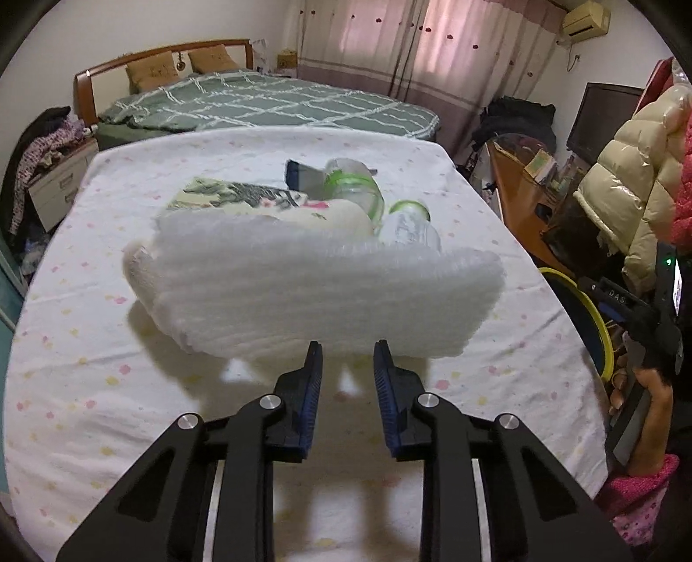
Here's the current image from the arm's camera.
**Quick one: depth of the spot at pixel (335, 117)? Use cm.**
113.9

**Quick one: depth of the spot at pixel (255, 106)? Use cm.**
116.3

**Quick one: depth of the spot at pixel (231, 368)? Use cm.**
14.7

